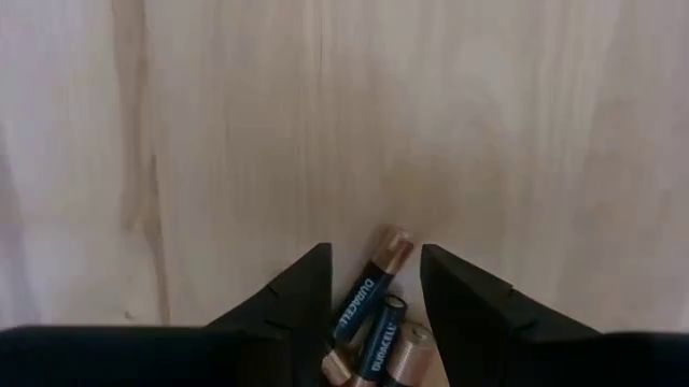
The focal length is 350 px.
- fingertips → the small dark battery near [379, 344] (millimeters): 35
